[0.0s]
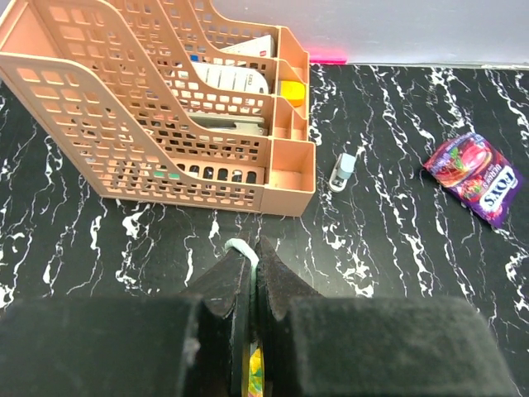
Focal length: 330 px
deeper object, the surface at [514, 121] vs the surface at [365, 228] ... the surface at [514, 121]
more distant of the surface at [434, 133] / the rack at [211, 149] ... the surface at [434, 133]
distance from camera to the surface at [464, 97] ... 26 in
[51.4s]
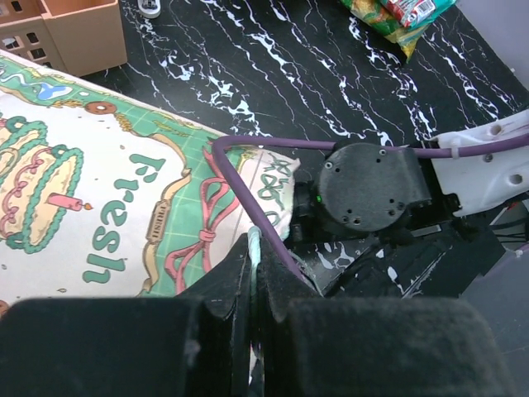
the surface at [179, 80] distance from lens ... 16 in
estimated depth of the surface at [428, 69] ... 21 in
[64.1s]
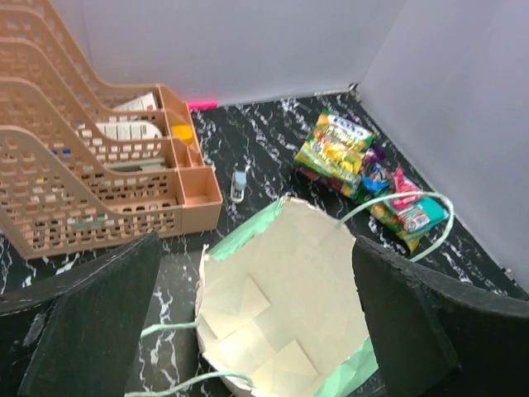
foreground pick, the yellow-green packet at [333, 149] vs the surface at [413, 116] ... the yellow-green packet at [333, 149]
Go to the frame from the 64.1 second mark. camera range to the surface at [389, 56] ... 36 in
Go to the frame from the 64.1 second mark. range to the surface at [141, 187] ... 23 in
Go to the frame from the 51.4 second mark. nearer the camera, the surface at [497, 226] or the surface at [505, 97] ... the surface at [497, 226]
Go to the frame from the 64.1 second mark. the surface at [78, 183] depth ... 16 in
